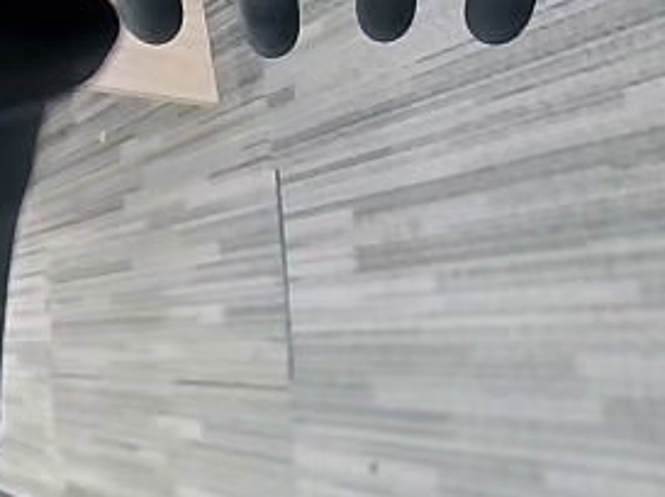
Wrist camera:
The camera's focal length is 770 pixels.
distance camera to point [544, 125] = 80.3 cm
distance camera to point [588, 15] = 76.0 cm
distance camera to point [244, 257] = 120.1 cm
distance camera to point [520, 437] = 84.8 cm
